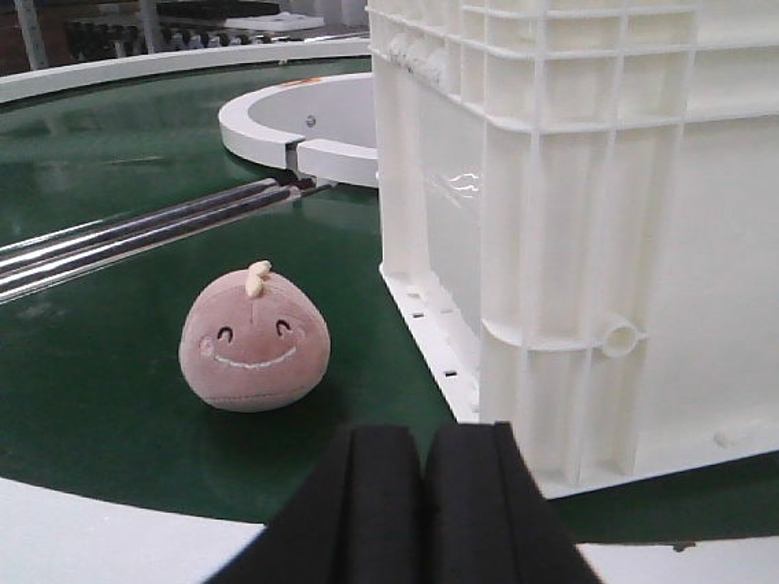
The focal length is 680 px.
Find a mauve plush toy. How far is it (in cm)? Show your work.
Location: (254, 343)
Edges: (200, 396), (303, 293)
Size in pixels = sqrt((303 - 200)**2 + (396 - 293)**2) = 146 px
True size ~ 7.7 cm
Depth = focal length * true size / size in pixels = 680 * 7.7 / 146 = 35.9 cm
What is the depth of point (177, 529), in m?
0.27
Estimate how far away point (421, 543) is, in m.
0.08
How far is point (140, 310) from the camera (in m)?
0.51
